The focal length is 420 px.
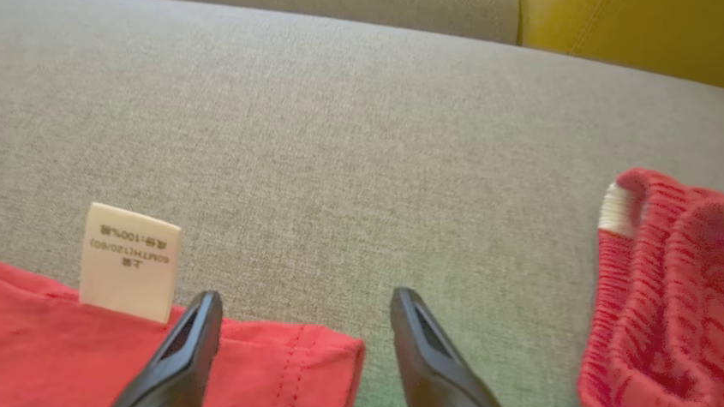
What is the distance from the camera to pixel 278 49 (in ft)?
0.820

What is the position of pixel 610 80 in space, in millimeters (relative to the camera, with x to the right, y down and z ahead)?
(139, -68, 270)

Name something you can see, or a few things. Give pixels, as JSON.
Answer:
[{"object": "white label", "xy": [129, 263]}]

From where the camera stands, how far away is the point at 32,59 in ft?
0.702

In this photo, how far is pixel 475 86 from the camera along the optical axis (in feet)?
0.810

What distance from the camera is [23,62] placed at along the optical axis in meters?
0.212

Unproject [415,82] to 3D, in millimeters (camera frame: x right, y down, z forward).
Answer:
(27, -63, 242)

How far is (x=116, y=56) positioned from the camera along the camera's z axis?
223 millimetres

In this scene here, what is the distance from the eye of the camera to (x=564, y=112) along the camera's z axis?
0.789 ft

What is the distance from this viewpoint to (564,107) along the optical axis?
24.4 centimetres

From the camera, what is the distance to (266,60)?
0.782 feet
